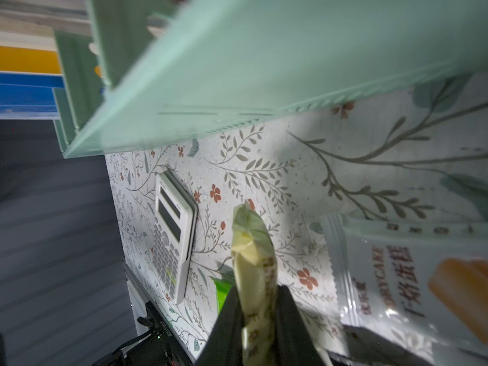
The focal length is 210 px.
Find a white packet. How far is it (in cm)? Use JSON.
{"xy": [463, 285], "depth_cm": 6.8}
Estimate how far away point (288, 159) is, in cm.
12.7
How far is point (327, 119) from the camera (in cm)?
10.6
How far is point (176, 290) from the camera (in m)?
0.275
